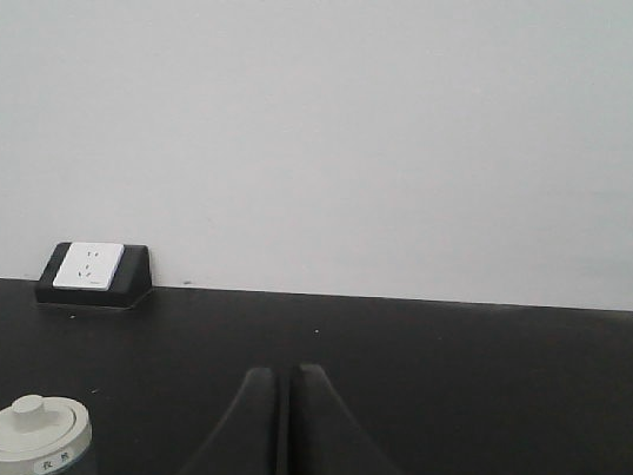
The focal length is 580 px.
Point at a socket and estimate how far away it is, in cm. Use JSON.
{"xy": [93, 272], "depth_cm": 87.9}
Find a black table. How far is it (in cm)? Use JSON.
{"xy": [495, 389], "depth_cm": 64.1}
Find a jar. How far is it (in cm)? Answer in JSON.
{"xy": [34, 467], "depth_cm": 41.1}
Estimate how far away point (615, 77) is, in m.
0.737
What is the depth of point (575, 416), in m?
0.593
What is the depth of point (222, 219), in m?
0.887
